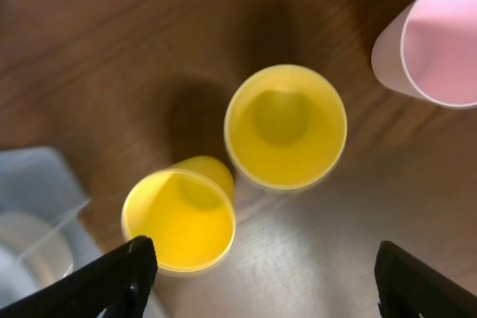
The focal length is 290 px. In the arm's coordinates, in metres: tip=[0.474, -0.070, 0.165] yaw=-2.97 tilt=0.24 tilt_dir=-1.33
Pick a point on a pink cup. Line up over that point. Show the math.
Pink cup: pixel (463, 48)
Where the gripper would land: (264, 184)
Error right in the image ≈ 0.143 m
Error up in the image ≈ 0.092 m
Image right, in the arm's axes = (cos(yaw), sin(yaw)) = (cos(-2.97), sin(-2.97)) = (-0.985, -0.171)
Image up, in the arm's axes = (-sin(yaw), cos(yaw)) = (0.171, -0.985)
Move = error right × image right + error up × image up = 0.143 × (-0.985, -0.171) + 0.092 × (0.171, -0.985) = (-0.125, -0.115) m
New position = tip + move = (0.474, -0.070) + (-0.125, -0.115) = (0.349, -0.185) m
Distance to move = √((-0.125)² + (-0.115)²) = 0.170 m
Already lined up (within 0.02 m)? 0.170 ≥ 0.02, so no
